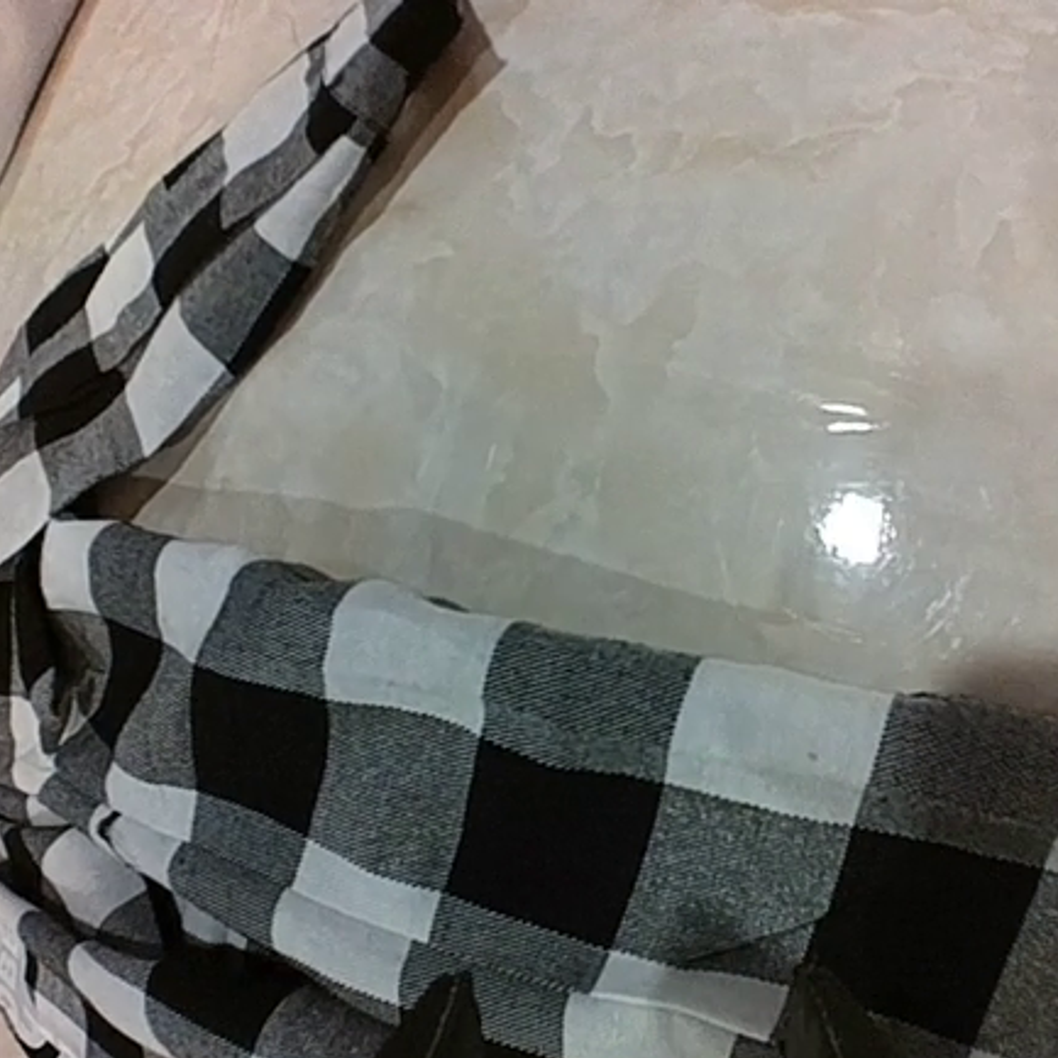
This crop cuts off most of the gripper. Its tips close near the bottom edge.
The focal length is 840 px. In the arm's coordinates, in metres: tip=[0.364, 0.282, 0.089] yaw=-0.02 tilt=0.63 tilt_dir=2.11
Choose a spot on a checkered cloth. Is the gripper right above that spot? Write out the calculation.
Checkered cloth: at (204, 800)
Where the gripper would land: (750, 885)
Error right in the image ≈ -0.135 m
Error up in the image ≈ 0.009 m
Image right, in the arm's axes = (cos(yaw), sin(yaw)) = (cos(-0.02), sin(-0.02)) = (1.000, -0.020)
Image up, in the arm's axes = (-sin(yaw), cos(yaw)) = (0.020, 1.000)
Move = error right × image right + error up × image up = -0.135 × (1.000, -0.020) + 0.009 × (0.020, 1.000) = (-0.135, 0.012) m
New position = tip + move = (0.364, 0.282) + (-0.135, 0.012) = (0.229, 0.294) m
Distance to move = √((-0.135)² + 0.012²) = 0.136 m
Lined up (within 0.02 m)? 0.136 ≥ 0.02, so no
